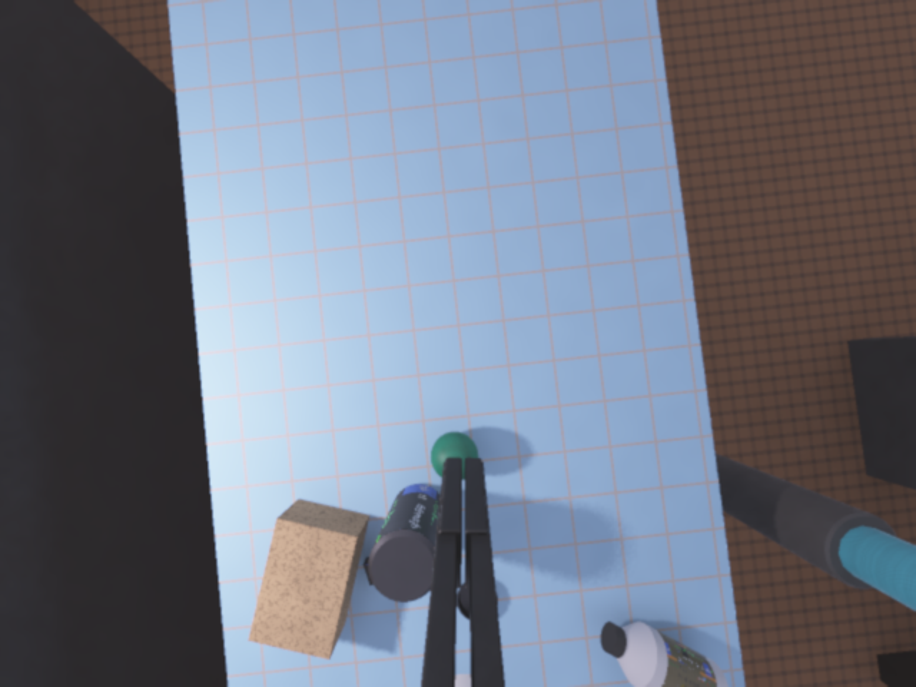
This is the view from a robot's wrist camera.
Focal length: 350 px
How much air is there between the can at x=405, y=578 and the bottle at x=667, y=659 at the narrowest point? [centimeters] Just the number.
22.6
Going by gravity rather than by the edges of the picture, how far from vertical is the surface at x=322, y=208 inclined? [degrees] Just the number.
90
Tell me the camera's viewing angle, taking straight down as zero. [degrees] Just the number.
2
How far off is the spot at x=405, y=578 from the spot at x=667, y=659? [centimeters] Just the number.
31.2
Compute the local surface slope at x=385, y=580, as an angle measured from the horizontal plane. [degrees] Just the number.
1
